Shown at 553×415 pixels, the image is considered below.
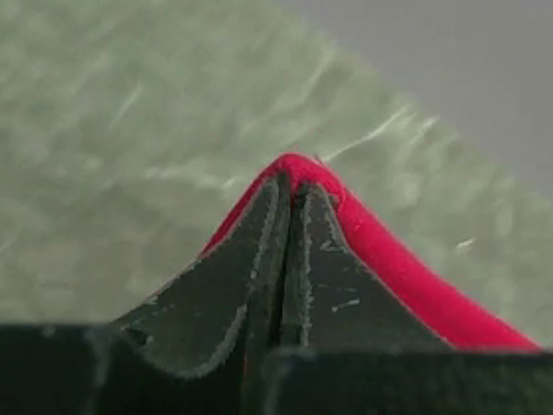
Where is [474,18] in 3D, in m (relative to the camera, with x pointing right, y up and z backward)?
(0.139, 0.131, -0.522)

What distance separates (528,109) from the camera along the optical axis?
1.912 ft

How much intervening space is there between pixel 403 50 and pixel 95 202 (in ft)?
0.85

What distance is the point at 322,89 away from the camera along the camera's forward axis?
55.6 centimetres

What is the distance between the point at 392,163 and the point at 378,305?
0.49m

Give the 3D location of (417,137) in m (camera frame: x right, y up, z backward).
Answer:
(0.110, 0.055, -0.597)

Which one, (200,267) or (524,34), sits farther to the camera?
(524,34)

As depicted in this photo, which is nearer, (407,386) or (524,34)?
(407,386)

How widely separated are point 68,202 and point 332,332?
0.37 meters

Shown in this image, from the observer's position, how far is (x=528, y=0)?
495mm

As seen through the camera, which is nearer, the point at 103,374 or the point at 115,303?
the point at 103,374

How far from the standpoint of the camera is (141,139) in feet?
1.52

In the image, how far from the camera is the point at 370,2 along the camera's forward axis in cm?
53.8

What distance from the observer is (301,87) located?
1.785ft

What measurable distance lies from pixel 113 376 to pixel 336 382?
13 mm

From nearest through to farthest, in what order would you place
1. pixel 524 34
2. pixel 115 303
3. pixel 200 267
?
pixel 200 267
pixel 115 303
pixel 524 34

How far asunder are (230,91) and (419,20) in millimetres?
147

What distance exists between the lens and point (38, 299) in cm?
40.8

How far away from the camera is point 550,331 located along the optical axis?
24.34 inches

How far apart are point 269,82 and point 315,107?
0.04 meters

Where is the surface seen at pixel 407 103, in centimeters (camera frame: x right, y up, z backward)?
(10.4, 8.2, -60.1)

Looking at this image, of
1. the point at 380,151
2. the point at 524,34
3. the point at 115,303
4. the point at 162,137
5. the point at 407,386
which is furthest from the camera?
the point at 380,151

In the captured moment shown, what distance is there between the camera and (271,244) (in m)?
0.11
